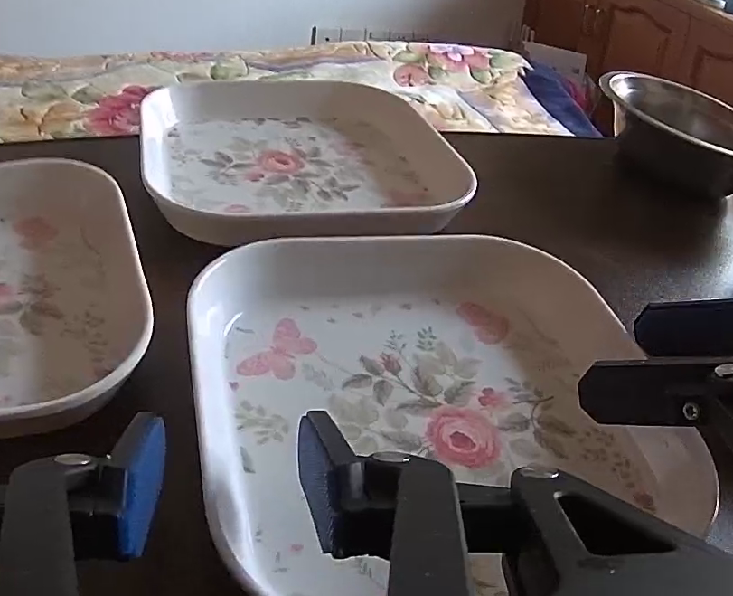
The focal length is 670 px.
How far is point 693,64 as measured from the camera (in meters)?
1.449

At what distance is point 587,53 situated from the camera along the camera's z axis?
71.76 inches

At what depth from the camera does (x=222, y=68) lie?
3.722ft

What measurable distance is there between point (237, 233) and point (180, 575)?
0.133 meters

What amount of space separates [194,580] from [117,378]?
2.22 inches

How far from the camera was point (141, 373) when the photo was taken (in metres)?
0.195

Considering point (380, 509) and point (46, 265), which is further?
point (46, 265)

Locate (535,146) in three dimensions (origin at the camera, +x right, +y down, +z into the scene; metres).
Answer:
(0.102, -0.088, 0.388)

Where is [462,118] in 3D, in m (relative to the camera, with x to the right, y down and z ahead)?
(0.166, -0.296, 1.100)

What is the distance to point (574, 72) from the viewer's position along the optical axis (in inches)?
72.95

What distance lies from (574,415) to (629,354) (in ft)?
0.082

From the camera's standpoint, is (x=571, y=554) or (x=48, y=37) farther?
(x=48, y=37)

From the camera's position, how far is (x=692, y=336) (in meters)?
0.188

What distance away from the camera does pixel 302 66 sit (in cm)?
117.9

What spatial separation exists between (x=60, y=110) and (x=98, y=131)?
0.105m

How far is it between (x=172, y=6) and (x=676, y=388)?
6.155ft

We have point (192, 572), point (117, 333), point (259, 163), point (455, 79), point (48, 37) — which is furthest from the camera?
point (48, 37)

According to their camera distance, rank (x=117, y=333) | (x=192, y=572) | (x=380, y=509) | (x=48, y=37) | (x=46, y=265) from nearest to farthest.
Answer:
(x=380, y=509) → (x=192, y=572) → (x=117, y=333) → (x=46, y=265) → (x=48, y=37)

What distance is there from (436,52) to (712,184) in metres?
1.030

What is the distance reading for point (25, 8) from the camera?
156.5cm

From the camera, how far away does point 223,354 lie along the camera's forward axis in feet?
0.649

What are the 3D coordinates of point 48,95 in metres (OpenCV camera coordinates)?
(-0.494, -0.323, 0.954)

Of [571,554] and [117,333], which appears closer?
[571,554]
